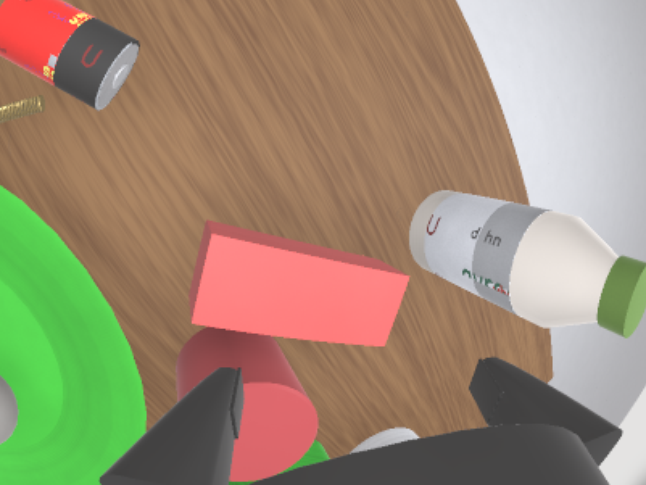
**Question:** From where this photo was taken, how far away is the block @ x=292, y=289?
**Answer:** The block @ x=292, y=289 has a depth from the camera of 6.1 inches.

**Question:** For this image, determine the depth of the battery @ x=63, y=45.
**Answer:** The depth of the battery @ x=63, y=45 is 3.7 inches.

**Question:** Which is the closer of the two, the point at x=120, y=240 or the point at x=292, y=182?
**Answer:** In the depth comparison of the point at x=120, y=240 and the point at x=292, y=182, the closer one is the point at x=120, y=240.

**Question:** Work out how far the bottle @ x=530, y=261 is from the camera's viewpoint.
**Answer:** The distance between the lens and the bottle @ x=530, y=261 is 5.1 inches.

